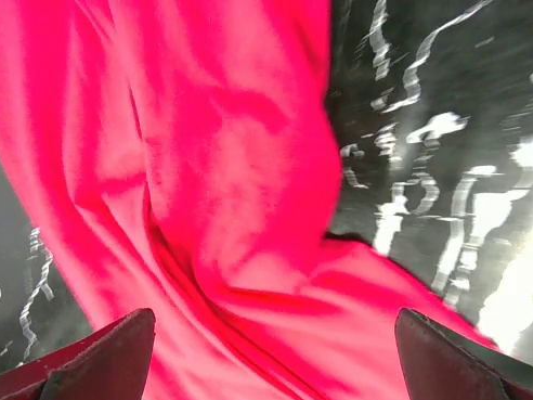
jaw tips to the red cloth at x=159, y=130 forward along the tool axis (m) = 0.102
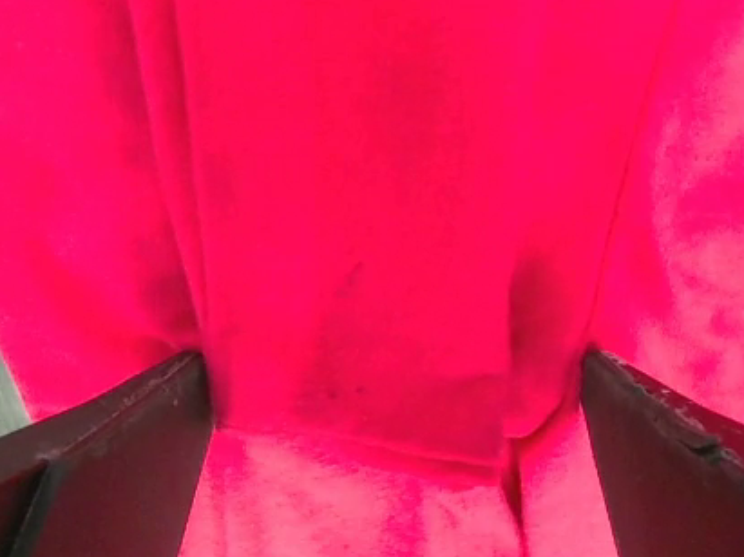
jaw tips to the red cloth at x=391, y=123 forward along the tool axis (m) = 0.017
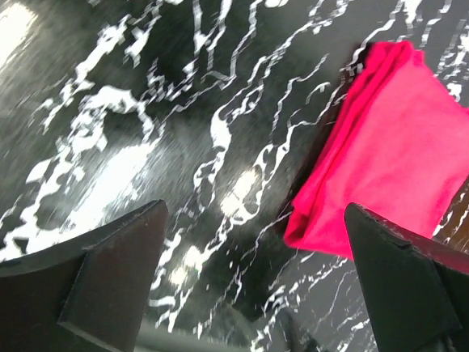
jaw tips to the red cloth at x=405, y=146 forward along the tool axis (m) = 0.145
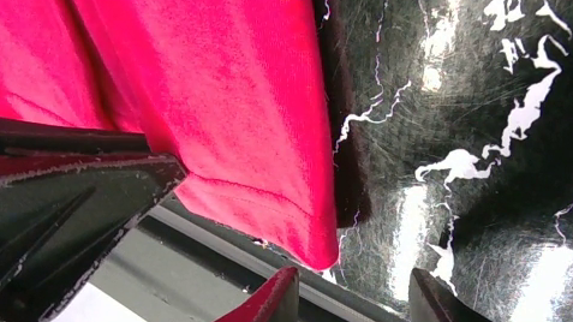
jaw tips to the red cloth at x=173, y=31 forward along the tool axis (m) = 0.059
